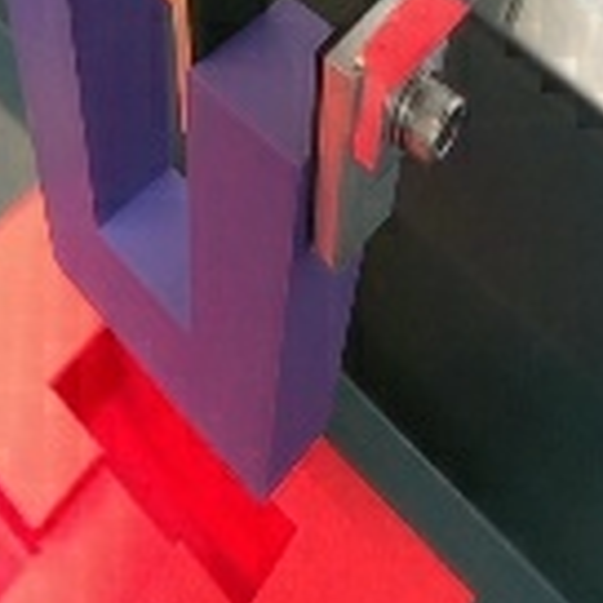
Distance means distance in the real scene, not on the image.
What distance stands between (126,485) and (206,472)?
41 millimetres

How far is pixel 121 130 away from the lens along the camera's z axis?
192mm

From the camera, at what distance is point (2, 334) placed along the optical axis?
0.911ft

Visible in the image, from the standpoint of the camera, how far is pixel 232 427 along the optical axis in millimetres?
192

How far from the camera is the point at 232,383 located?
0.18m

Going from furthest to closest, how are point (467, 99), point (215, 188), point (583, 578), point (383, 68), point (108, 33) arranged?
1. point (583, 578)
2. point (467, 99)
3. point (108, 33)
4. point (215, 188)
5. point (383, 68)

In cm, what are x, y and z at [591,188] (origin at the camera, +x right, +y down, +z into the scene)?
(10.6, -3.1, 26.3)

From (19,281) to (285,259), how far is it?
7.38 inches

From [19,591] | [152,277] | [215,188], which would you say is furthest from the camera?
[19,591]

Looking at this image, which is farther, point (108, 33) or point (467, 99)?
point (467, 99)

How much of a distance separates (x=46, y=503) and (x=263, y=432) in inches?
4.58

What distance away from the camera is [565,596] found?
1.089 feet

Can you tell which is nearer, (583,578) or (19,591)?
(19,591)

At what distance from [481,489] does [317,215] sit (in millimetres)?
234

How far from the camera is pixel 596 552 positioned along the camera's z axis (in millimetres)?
316

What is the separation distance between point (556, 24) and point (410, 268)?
0.362 ft

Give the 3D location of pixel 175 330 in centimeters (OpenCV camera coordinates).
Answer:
(-3.6, 0.6, 19.4)

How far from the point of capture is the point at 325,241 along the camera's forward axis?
13.9cm

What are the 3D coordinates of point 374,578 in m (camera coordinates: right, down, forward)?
(0.027, 0.079, 0.265)

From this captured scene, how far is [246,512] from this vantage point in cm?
27.9

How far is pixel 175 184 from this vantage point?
21.6 centimetres

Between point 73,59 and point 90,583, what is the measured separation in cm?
15.1
